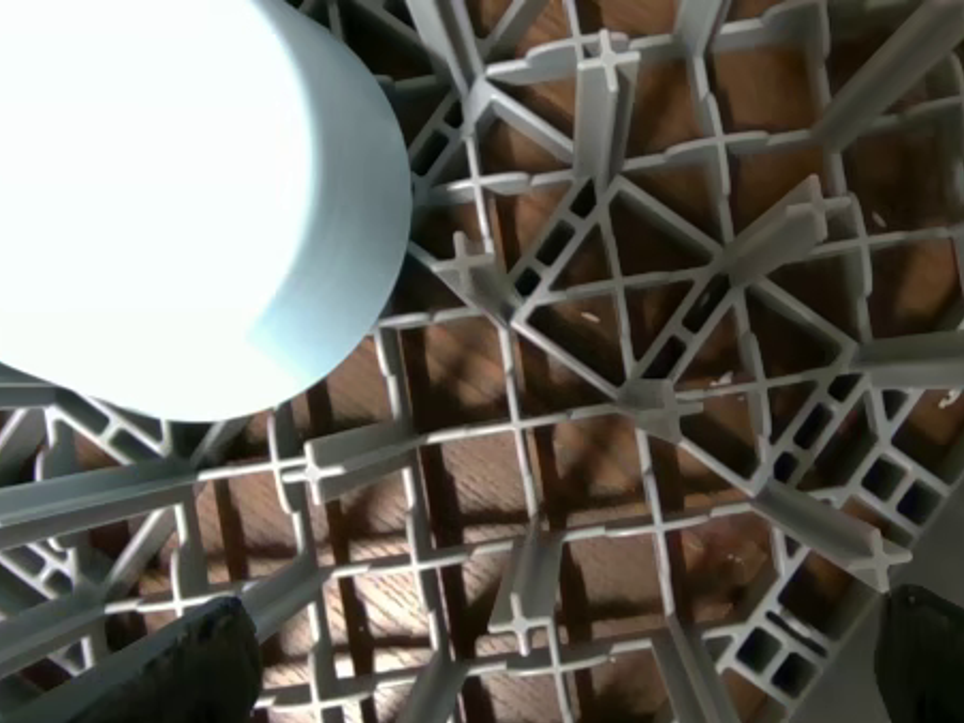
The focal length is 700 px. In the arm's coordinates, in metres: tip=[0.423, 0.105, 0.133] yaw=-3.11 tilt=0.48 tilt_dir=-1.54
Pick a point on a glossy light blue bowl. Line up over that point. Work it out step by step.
Glossy light blue bowl: pixel (125, 195)
Going straight down, the gripper lands at: (551, 498)
Offset right in the image ~ -0.089 m
Offset up in the image ~ 0.074 m
Image right, in the arm's axes = (cos(yaw), sin(yaw)) = (cos(-3.11), sin(-3.11)) = (-1.000, -0.032)
Image up, in the arm's axes = (-sin(yaw), cos(yaw)) = (0.032, -1.000)
Move = offset right * image right + offset up * image up = -0.089 * (-1.000, -0.032) + 0.074 * (0.032, -1.000) = (0.091, -0.071) m
New position = tip + move = (0.423, 0.105) + (0.091, -0.071) = (0.514, 0.034) m
Distance to move = sqrt(0.091**2 + (-0.071)**2) = 0.115 m
Lined up before the move (within 0.02 m)? 0.115 >= 0.02, so no
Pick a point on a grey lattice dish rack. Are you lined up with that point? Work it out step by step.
Grey lattice dish rack: pixel (721, 321)
Going straight down, the gripper lands at: (551, 498)
Offset right in the image ~ 0.054 m
Offset up in the image ~ 0.058 m
Image right, in the arm's axes = (cos(yaw), sin(yaw)) = (cos(-3.11), sin(-3.11)) = (-1.000, -0.032)
Image up, in the arm's axes = (-sin(yaw), cos(yaw)) = (0.032, -1.000)
Move = offset right * image right + offset up * image up = 0.054 * (-1.000, -0.032) + 0.058 * (0.032, -1.000) = (-0.052, -0.060) m
New position = tip + move = (0.423, 0.105) + (-0.052, -0.060) = (0.371, 0.045) m
Distance to move = sqrt((-0.052)**2 + (-0.060)**2) = 0.079 m
Lined up (within 0.02 m)? 0.079 >= 0.02, so no
